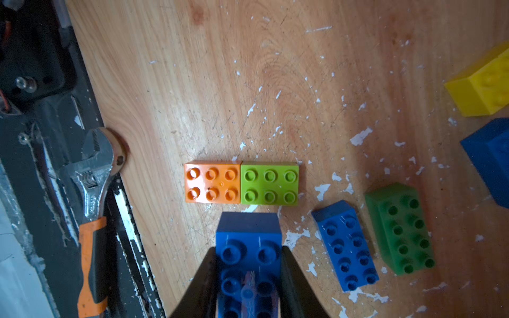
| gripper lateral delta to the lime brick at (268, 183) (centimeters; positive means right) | 1.5 |
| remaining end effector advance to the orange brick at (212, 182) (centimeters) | 6.4 |
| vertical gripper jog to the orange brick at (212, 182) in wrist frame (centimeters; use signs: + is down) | -0.1 |
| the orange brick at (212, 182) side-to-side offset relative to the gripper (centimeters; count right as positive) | -3.3 |
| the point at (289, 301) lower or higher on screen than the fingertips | lower |
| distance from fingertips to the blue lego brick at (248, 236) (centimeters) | 1.9 |
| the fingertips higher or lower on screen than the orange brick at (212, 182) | lower |
